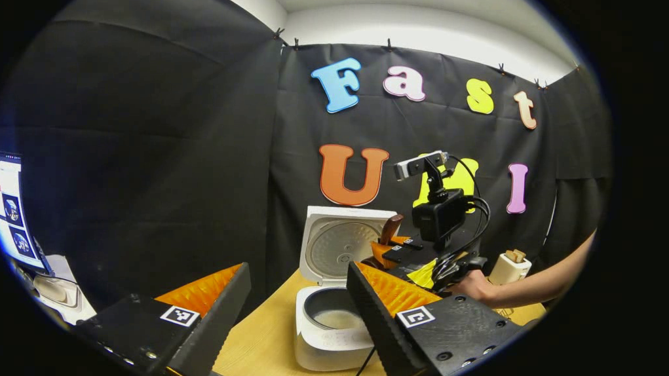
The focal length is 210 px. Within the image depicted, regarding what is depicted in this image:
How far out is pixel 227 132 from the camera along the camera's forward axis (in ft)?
2.465

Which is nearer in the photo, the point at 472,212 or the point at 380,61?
the point at 472,212

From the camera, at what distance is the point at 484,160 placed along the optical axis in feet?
2.816

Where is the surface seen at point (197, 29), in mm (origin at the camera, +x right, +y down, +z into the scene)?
(-527, -727, 460)

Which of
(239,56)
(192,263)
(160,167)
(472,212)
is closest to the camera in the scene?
(160,167)

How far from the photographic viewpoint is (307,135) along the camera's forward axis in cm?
102.9

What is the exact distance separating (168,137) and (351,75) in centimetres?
96.8

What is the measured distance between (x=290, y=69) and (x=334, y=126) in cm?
49.5

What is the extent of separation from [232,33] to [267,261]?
1343mm

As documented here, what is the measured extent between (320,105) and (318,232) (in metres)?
0.829

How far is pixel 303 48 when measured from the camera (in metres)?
1.025

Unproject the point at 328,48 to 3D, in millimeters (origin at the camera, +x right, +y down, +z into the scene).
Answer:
(-2, -952, 1004)

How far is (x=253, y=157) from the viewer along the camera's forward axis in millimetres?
895

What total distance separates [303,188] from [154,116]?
75.4cm

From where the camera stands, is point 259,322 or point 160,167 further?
point 160,167

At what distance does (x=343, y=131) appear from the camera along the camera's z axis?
1015mm

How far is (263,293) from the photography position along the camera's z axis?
980 mm

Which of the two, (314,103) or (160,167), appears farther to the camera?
(314,103)

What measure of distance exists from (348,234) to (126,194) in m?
0.685

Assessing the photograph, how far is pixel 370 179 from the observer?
98.5 cm

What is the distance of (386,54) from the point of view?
3.162 feet

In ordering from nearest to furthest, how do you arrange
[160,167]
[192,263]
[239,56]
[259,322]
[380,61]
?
1. [259,322]
2. [160,167]
3. [192,263]
4. [239,56]
5. [380,61]

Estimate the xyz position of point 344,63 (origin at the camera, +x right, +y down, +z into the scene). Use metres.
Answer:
(0.085, -0.792, 0.991)
